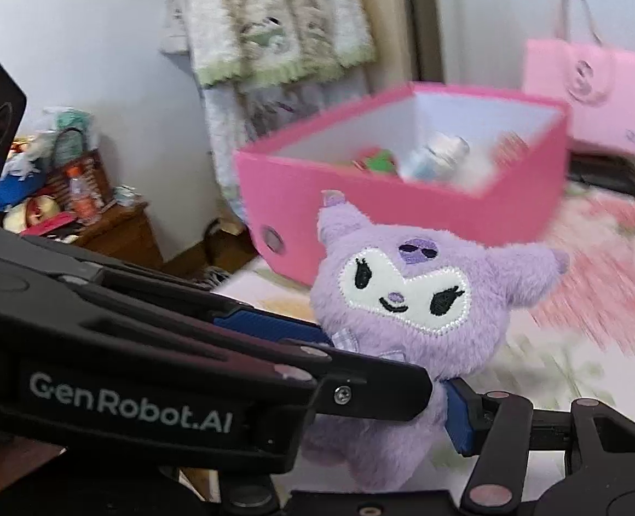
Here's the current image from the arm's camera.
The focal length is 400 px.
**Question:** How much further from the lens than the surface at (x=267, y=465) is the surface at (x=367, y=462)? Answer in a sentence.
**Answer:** The depth gap between the surface at (x=267, y=465) and the farther surface at (x=367, y=462) is 4.5 cm.

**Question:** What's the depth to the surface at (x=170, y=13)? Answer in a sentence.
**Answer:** In this image, the depth of the surface at (x=170, y=13) is roughly 126.3 cm.

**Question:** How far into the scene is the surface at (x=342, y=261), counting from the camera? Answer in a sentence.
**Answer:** Seen from the camera, the surface at (x=342, y=261) lies at a depth of 14.9 cm.

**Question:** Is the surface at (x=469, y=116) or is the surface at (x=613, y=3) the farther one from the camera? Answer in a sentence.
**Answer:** Of the surface at (x=469, y=116) and the surface at (x=613, y=3), the one sitting further away is the surface at (x=613, y=3).

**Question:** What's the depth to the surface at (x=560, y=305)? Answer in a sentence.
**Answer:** Measured from the camera, the surface at (x=560, y=305) is 25.8 cm away.

